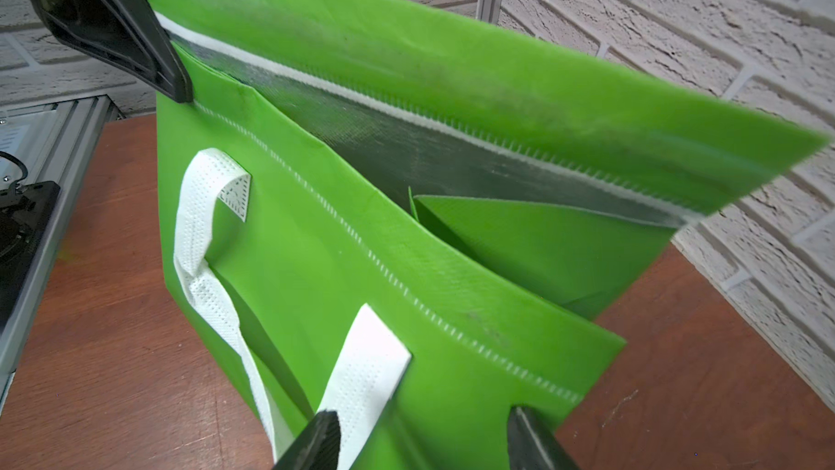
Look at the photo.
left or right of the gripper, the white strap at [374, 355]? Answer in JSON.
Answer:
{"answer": "left"}
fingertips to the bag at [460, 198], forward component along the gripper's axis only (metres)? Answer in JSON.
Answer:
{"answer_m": 0.027}
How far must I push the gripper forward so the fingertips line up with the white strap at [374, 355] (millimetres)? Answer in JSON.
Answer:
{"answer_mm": 24}
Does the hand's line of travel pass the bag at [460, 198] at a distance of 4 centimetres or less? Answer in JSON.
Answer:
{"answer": false}
